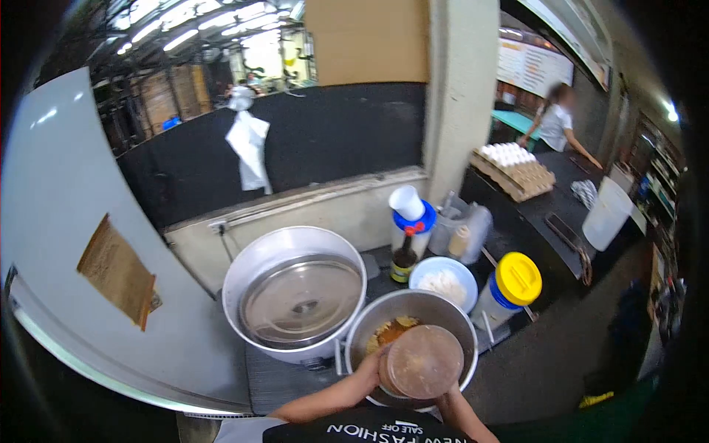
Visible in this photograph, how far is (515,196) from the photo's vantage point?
0.642m

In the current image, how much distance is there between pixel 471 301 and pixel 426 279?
0.645ft

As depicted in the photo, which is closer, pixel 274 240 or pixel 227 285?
pixel 227 285

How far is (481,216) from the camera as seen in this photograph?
2.396ft

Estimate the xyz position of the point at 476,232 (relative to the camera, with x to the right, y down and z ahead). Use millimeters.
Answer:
(486, 17, 756)

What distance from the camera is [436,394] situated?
293 millimetres

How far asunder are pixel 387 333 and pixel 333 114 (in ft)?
2.429

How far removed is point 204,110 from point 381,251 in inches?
32.91

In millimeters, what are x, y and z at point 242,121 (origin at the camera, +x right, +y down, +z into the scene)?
(-299, -304, 547)

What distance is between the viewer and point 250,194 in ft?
2.266

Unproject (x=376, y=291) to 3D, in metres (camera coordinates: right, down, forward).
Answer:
(0.118, 0.254, 0.880)

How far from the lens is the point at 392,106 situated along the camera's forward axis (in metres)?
0.715

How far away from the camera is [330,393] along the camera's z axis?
1.179 feet

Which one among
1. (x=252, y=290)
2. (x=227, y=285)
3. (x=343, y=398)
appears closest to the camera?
(x=343, y=398)

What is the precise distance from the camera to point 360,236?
0.911 meters

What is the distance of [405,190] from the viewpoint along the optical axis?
0.770m

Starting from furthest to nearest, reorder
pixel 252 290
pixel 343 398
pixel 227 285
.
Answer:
pixel 252 290
pixel 227 285
pixel 343 398

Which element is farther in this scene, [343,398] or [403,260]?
[403,260]

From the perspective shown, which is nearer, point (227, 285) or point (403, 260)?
point (227, 285)

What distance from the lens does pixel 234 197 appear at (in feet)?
2.234

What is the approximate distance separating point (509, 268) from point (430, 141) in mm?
515

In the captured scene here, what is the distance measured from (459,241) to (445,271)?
12.9 centimetres

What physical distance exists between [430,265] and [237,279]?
0.688 metres
